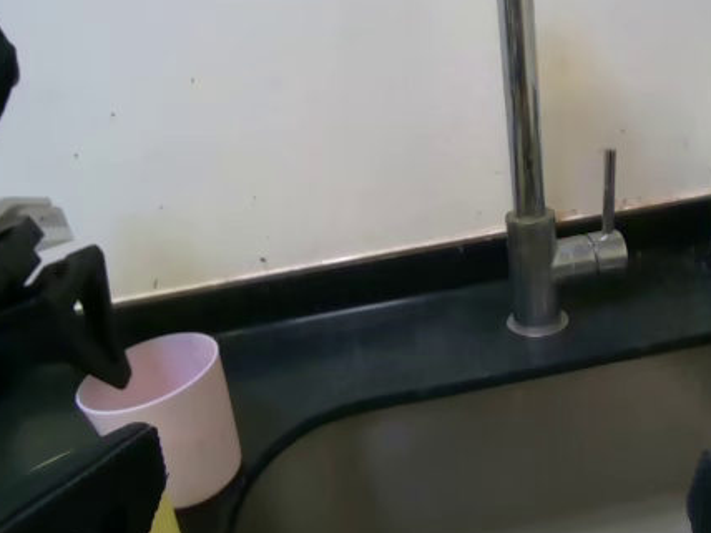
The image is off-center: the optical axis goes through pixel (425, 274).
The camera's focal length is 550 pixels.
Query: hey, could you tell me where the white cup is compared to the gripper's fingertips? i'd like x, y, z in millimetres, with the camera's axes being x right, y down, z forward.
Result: (-138, 33, 197)
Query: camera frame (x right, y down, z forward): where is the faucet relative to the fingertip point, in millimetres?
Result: (96, -46, 329)
